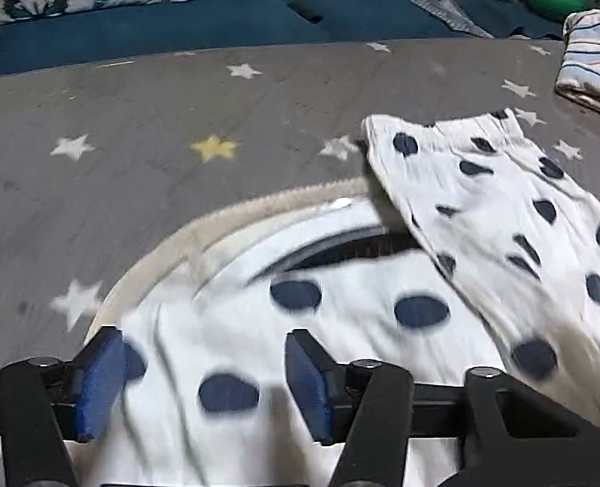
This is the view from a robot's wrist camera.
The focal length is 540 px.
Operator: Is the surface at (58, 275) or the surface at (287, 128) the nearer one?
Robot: surface at (58, 275)
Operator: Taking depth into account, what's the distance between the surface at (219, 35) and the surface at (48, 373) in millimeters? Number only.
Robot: 1289
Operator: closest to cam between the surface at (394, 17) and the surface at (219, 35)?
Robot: surface at (219, 35)
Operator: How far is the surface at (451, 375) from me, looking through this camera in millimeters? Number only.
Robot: 169
